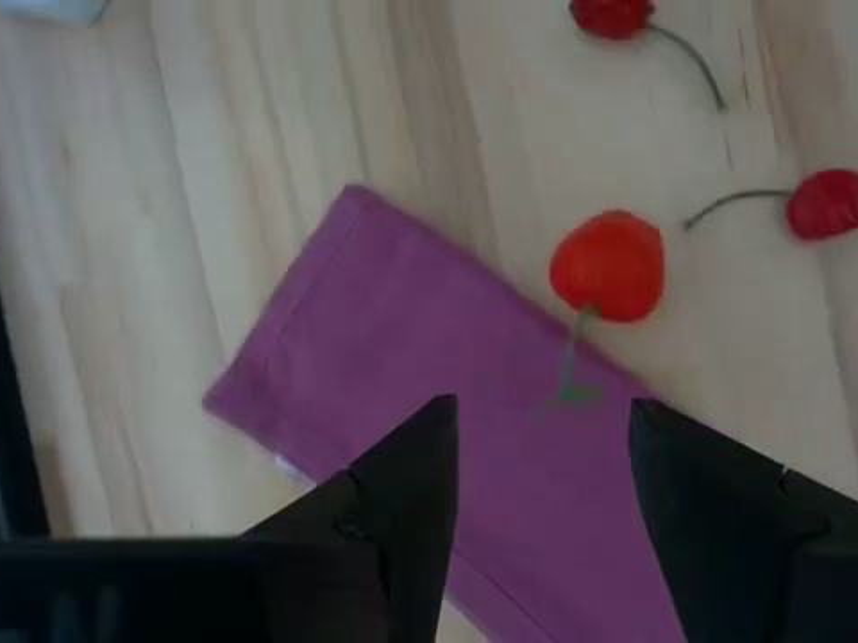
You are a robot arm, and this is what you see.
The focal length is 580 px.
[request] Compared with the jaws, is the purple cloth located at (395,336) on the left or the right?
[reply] left
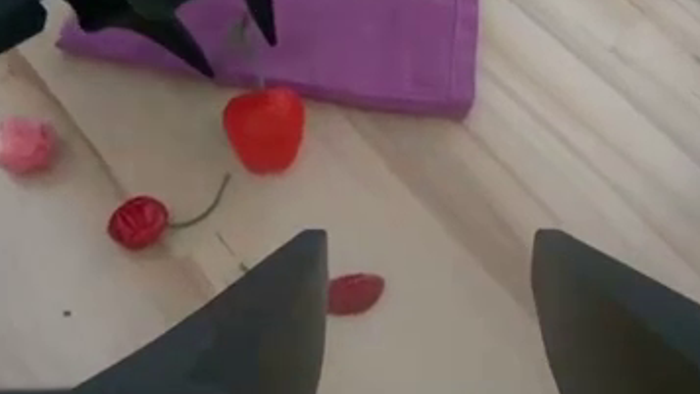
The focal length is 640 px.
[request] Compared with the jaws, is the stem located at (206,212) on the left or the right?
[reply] left
